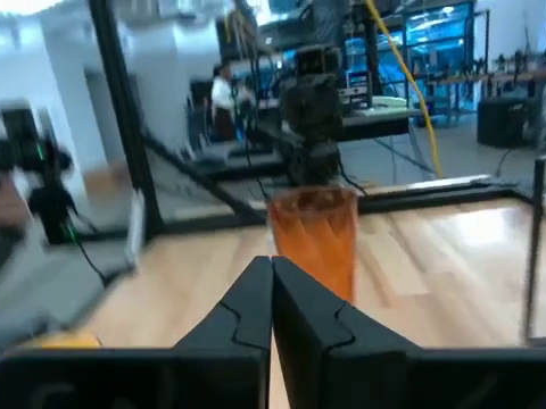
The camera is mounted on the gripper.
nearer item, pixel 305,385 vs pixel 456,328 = pixel 305,385
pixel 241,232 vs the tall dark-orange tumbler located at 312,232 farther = pixel 241,232
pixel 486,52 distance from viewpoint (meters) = 4.873
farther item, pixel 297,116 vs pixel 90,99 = pixel 90,99
